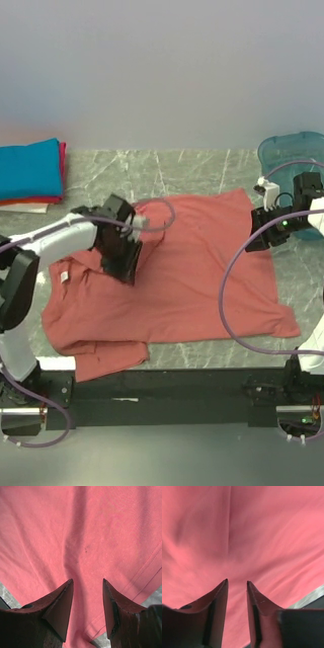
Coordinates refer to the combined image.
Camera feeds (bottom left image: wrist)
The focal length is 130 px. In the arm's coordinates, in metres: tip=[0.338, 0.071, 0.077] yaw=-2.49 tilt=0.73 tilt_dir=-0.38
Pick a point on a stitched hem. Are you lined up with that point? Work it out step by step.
Stitched hem: at (157, 550)
Spot straight below the gripper: (106, 568)
Offset right in the picture ~ 0.067 m
Offset up in the picture ~ 0.032 m
Picture right, in the arm's axes = (cos(yaw), sin(yaw)) = (cos(-2.49), sin(-2.49)) = (-0.795, -0.606)
Picture up, in the arm's axes = (-sin(yaw), cos(yaw)) = (0.606, -0.795)
Move = offset right * picture right + offset up * picture up = 0.067 * (-0.795, -0.606) + 0.032 * (0.606, -0.795) = (-0.034, -0.066) m
Goal = tip + move = (0.338, 0.071) + (-0.034, -0.066) = (0.304, 0.005) m
Length of the move = sqrt((-0.034)**2 + (-0.066)**2) = 0.074 m
Lined up (within 0.02 m)? 0.074 >= 0.02, so no
